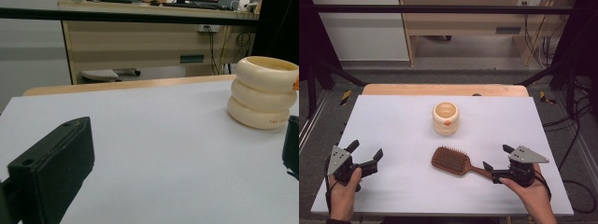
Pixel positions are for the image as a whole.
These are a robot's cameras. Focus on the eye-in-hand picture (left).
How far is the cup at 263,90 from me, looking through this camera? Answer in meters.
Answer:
0.299 metres
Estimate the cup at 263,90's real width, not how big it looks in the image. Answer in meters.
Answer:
0.097 metres
